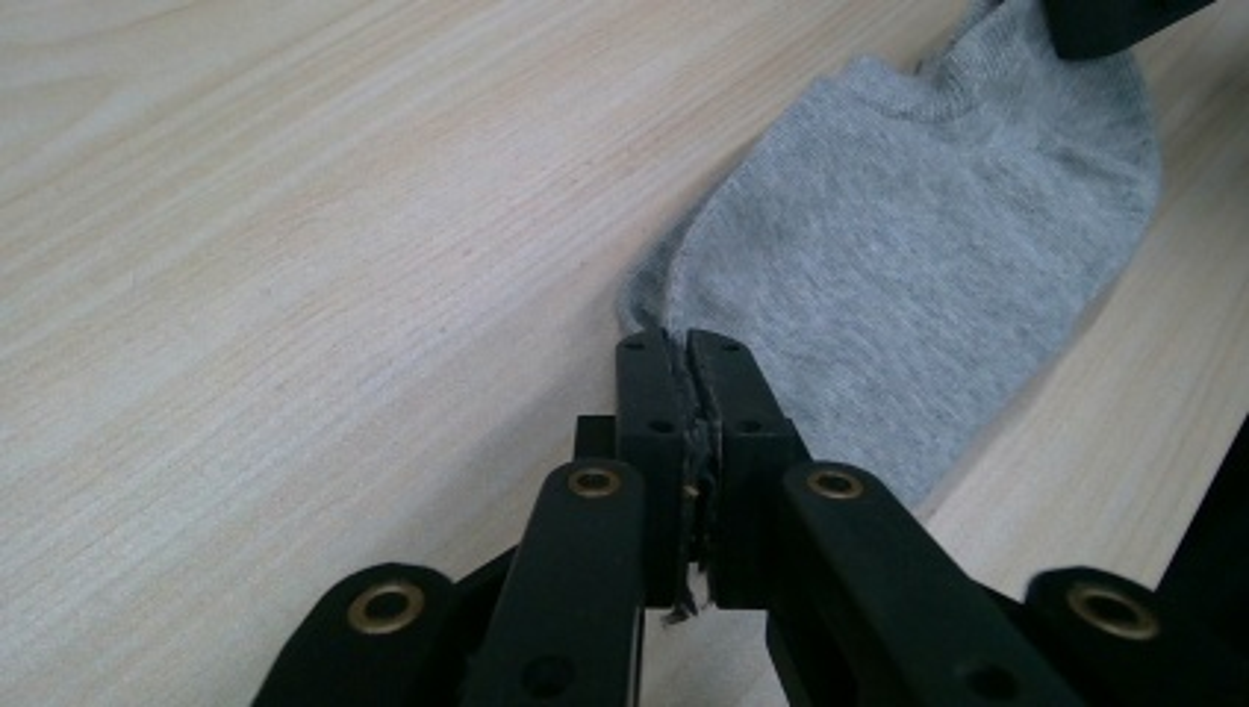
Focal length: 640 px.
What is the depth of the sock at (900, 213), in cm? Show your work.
True size ≈ 8.2 cm
Edges: (788, 110), (1052, 353)
Size in the image = √((1052 - 788)² + (353 - 110)²) = 359 px
Distance from the camera = focal length · true size / size in the image = 640 · 8.2 / 359 = 14.6 cm
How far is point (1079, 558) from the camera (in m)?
0.130
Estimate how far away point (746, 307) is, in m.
0.126
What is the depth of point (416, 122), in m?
0.152
